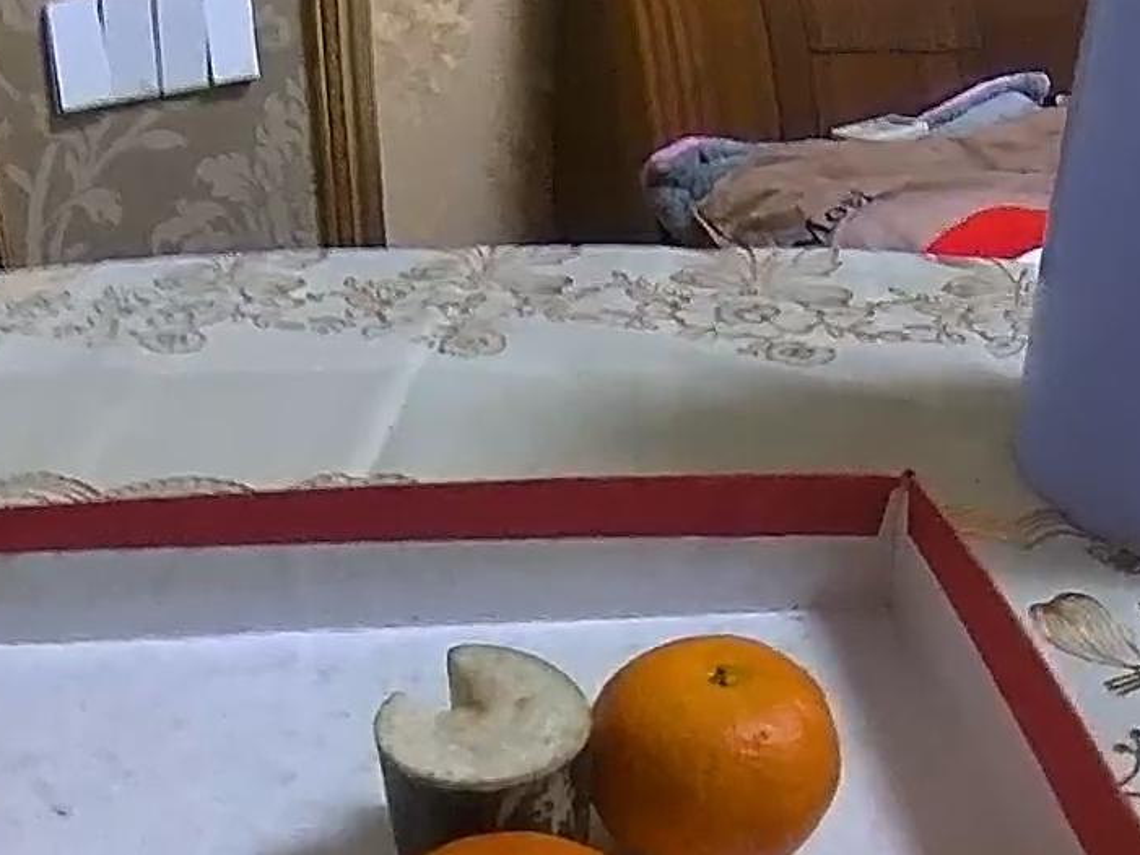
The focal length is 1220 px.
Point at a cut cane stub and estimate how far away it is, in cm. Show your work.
Location: (482, 764)
Edges: (380, 760), (587, 734)
Span in pixels = sqrt((587 - 380)**2 + (760 - 734)**2) = 209 px
Physical span ~ 3.2 cm
Depth = focal length * physical span / span in pixels = 1220 * 3.2 / 209 = 18.7 cm
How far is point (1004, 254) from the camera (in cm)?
89.3
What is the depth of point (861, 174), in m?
1.024
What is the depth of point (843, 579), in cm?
27.1
